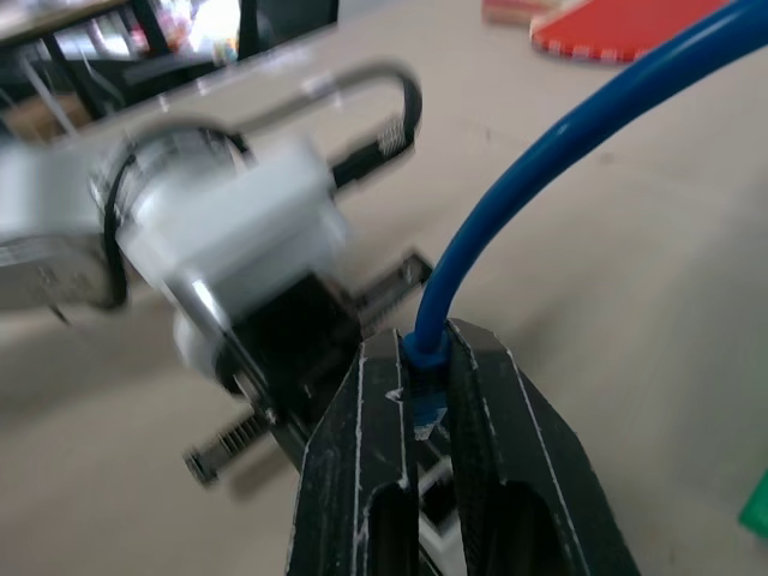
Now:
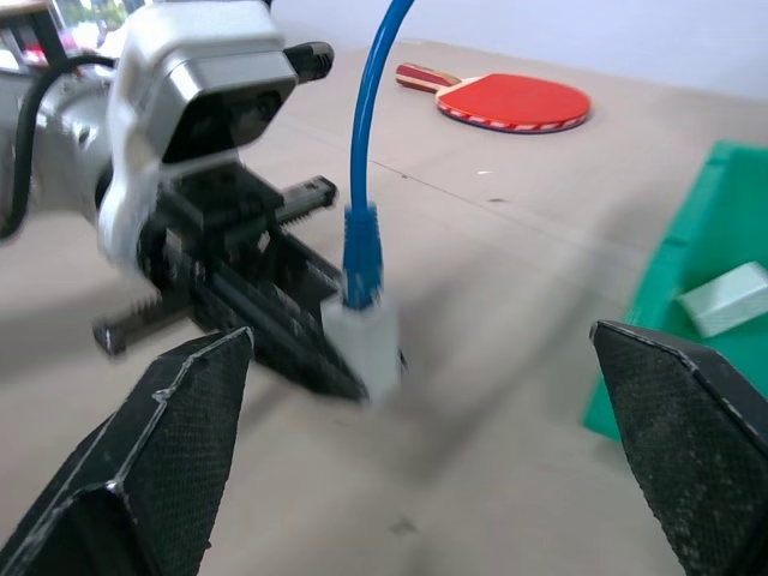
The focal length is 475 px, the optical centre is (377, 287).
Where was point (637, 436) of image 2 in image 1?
on the gripper
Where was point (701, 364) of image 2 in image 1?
on the gripper
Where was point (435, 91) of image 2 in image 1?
[528, 24]
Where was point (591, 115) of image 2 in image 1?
hidden
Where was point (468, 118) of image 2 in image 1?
[571, 52]
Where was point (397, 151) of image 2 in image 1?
[482, 103]
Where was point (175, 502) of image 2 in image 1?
on the gripper
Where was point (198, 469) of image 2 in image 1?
on the gripper
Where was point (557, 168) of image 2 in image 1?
[690, 108]
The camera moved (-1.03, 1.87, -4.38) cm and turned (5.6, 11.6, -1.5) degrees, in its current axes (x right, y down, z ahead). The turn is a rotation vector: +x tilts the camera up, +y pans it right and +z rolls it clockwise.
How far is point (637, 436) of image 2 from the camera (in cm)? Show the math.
Match in image 1: it moves with the camera, so can't triangulate
Estimated depth ≈ 8.3 cm
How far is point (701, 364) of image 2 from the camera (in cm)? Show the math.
Match in image 1: it moves with the camera, so can't triangulate
Estimated depth ≈ 7.1 cm
